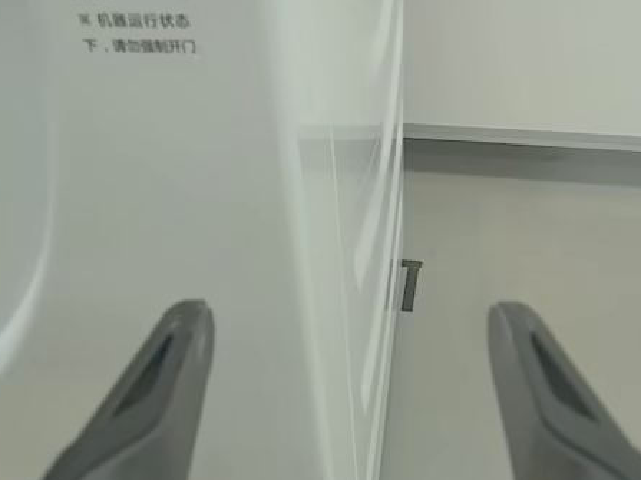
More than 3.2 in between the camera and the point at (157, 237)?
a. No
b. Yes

b

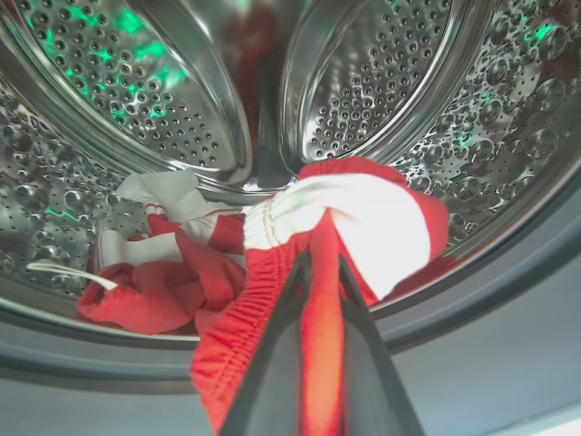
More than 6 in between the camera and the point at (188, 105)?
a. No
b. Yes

b

